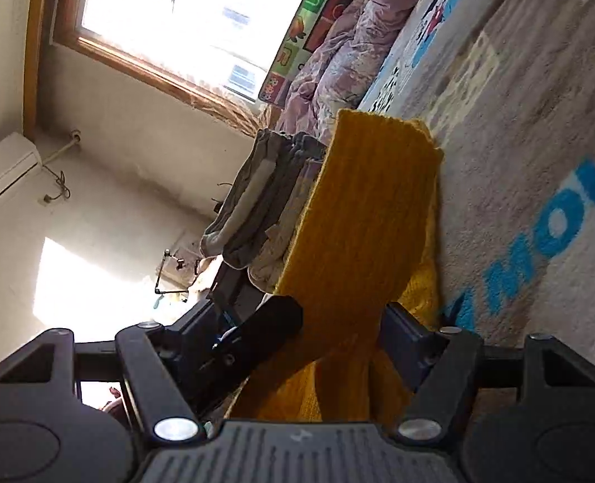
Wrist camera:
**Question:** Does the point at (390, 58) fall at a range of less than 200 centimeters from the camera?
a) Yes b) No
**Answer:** a

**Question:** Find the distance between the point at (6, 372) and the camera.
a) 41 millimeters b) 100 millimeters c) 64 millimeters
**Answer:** c

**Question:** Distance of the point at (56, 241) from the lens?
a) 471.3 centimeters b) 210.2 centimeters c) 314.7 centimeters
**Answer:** b

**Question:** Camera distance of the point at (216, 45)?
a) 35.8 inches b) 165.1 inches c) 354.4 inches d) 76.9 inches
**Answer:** d

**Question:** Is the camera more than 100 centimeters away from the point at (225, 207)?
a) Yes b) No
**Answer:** b

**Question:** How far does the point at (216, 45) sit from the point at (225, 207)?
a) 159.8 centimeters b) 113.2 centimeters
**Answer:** a

